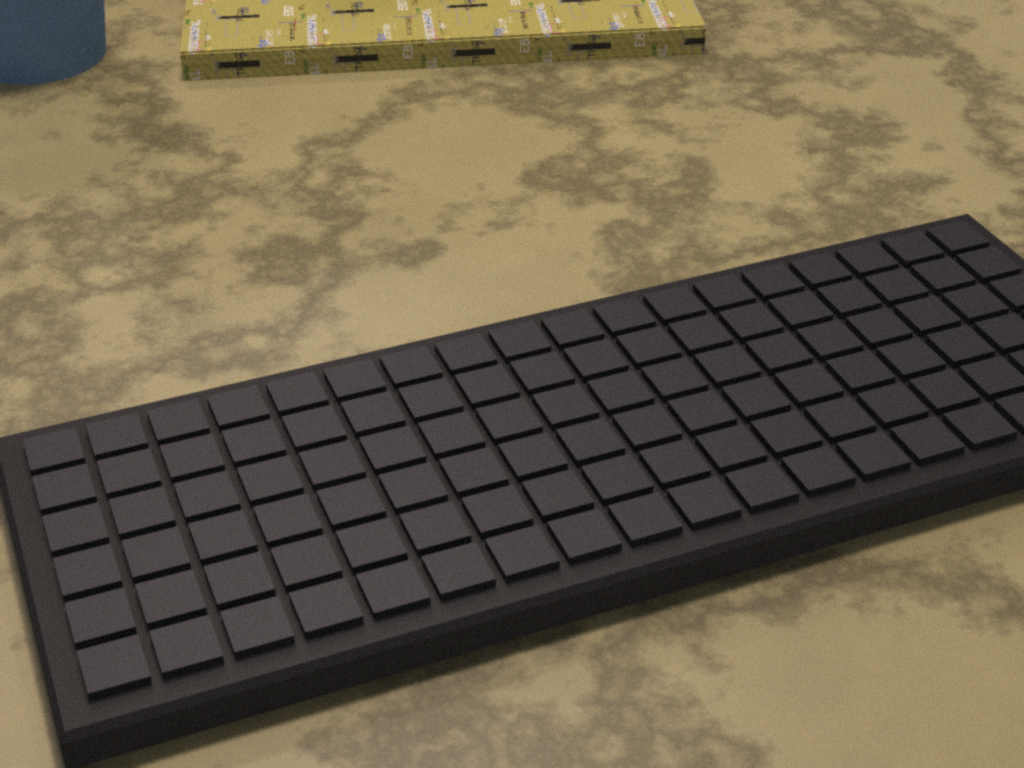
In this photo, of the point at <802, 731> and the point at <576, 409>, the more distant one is the point at <576, 409>.
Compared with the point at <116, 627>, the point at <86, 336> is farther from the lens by 5.4 inches.
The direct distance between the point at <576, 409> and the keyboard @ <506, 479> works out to 1.6 inches.
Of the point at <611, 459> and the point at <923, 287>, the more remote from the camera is the point at <923, 287>.
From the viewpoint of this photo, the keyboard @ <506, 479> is 18.7 inches away.
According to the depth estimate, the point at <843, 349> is 20.8 inches from the camera.
